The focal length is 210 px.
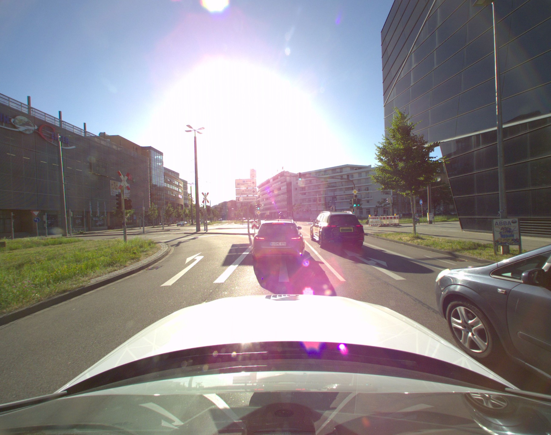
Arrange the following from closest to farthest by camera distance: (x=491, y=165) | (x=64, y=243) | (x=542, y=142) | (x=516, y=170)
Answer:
(x=542, y=142) → (x=516, y=170) → (x=491, y=165) → (x=64, y=243)

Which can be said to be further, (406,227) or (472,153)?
(406,227)

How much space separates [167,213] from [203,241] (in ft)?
210

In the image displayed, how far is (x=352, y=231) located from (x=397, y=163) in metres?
5.42

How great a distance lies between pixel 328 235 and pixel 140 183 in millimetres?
78256

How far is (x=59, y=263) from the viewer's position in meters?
7.33

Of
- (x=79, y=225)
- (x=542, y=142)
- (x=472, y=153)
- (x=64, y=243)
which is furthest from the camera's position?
(x=79, y=225)

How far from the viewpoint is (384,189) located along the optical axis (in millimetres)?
12774

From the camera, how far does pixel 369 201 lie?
7888 cm

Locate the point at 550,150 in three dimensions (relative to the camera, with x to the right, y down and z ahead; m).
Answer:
(11.92, -2.86, 9.07)

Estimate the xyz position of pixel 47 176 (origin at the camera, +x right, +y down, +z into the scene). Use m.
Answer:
(-45.28, -7.75, 40.33)

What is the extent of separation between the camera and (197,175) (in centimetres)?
2498

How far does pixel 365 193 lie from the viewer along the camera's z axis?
79332 mm

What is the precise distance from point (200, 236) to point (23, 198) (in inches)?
1689

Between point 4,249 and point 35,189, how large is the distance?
122ft

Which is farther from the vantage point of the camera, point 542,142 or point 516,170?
point 516,170

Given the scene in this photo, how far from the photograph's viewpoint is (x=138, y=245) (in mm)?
11674

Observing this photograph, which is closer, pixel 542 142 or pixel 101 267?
pixel 101 267

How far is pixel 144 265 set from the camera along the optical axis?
706 centimetres

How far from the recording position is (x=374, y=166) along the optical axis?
1228 cm

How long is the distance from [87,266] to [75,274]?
0.67 metres

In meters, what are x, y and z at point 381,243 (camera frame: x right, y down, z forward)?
(5.53, 1.44, 11.19)

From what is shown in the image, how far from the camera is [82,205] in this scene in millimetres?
47598
